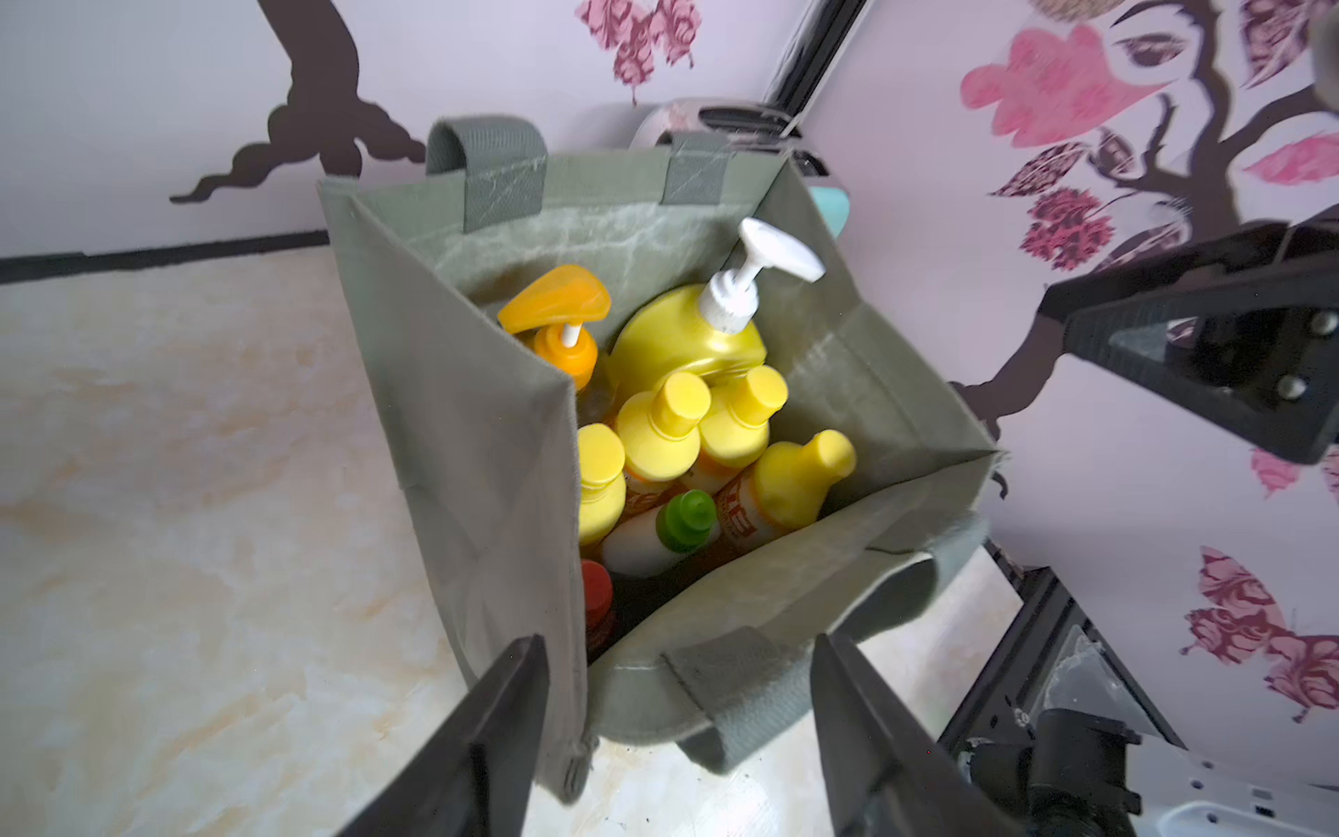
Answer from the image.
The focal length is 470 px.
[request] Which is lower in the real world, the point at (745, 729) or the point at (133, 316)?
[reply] The point at (133, 316) is lower.
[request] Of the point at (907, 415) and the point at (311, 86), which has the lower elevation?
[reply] The point at (311, 86) is lower.
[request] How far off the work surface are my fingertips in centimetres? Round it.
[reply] The tips are 33 centimetres up.
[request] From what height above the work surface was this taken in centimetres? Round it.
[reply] It's 43 centimetres up.
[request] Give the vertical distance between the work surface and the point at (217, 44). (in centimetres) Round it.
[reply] Its height is 14 centimetres.
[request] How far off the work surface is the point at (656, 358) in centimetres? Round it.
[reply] It's 19 centimetres up.
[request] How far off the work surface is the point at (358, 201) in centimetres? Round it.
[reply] It's 29 centimetres up.
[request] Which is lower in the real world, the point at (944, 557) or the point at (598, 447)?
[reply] It's the point at (598, 447).
